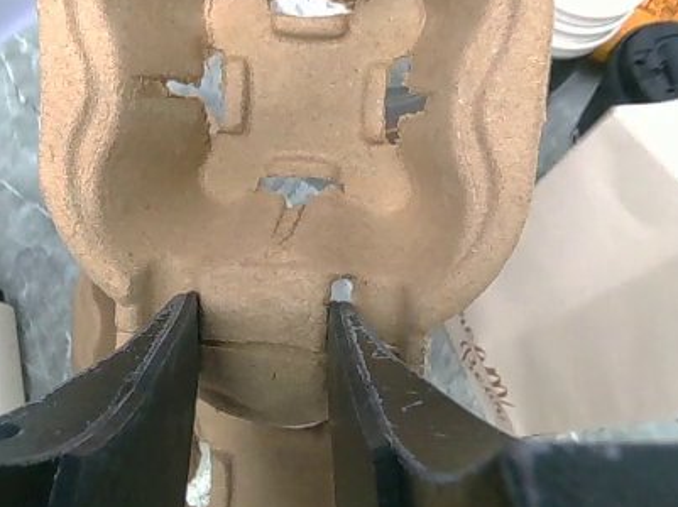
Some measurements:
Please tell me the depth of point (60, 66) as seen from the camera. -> 0.133 m
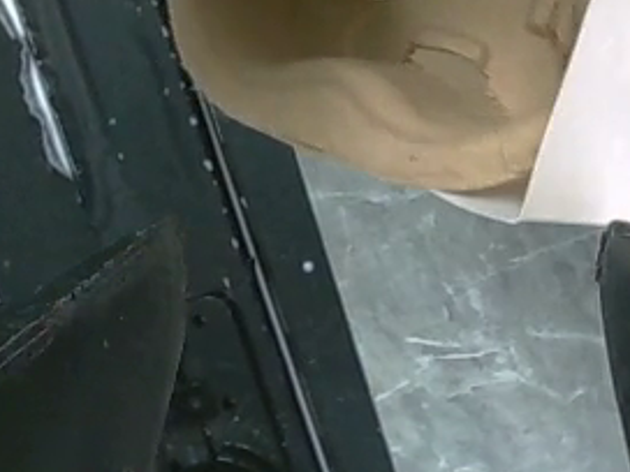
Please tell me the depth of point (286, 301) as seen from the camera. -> 0.427 m
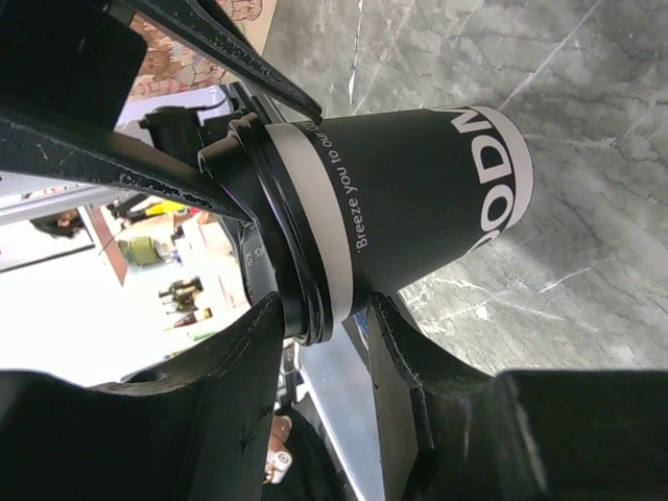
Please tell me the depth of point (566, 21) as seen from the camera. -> 0.139 m
